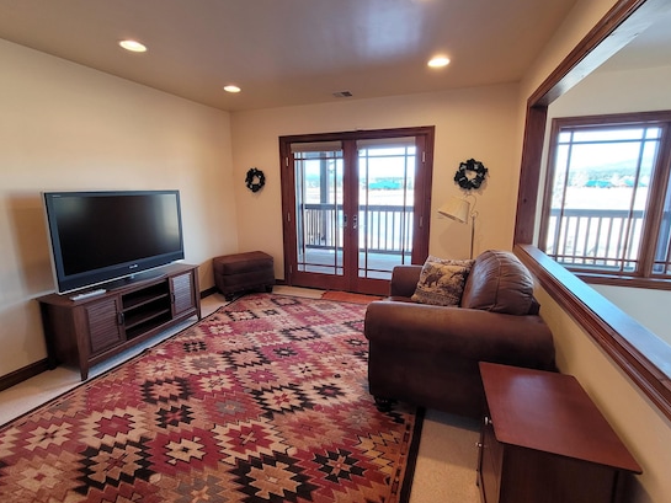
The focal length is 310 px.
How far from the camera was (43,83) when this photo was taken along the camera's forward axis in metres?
2.25

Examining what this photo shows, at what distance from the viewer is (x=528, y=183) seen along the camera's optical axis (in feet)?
9.07

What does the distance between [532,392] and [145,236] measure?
302 centimetres

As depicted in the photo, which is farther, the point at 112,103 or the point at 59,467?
the point at 112,103

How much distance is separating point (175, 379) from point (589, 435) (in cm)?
240

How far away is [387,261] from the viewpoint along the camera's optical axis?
4.07 meters

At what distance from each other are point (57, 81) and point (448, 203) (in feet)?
11.6

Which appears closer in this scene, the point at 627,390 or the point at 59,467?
the point at 627,390

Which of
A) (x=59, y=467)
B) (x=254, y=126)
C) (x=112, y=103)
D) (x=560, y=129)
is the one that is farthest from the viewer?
(x=254, y=126)

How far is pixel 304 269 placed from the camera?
440cm

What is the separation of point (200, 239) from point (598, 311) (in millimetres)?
3830

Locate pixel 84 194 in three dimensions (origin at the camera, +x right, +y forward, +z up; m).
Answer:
(-1.89, 2.29, 0.43)

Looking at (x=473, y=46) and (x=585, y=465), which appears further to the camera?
(x=473, y=46)

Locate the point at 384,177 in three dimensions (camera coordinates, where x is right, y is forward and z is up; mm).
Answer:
(603, 3778, 923)

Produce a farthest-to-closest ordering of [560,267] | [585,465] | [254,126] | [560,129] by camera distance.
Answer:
[254,126]
[560,129]
[560,267]
[585,465]

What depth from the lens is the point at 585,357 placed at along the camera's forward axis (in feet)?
4.83

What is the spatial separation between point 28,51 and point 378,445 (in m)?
3.54

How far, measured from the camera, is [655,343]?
1.12m

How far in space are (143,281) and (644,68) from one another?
16.1 feet

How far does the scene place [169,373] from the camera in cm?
240

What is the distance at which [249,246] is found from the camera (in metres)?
4.56

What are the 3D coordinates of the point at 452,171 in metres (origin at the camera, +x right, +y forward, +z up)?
(1.32, 3.47, 0.92)

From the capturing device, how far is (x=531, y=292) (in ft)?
5.62
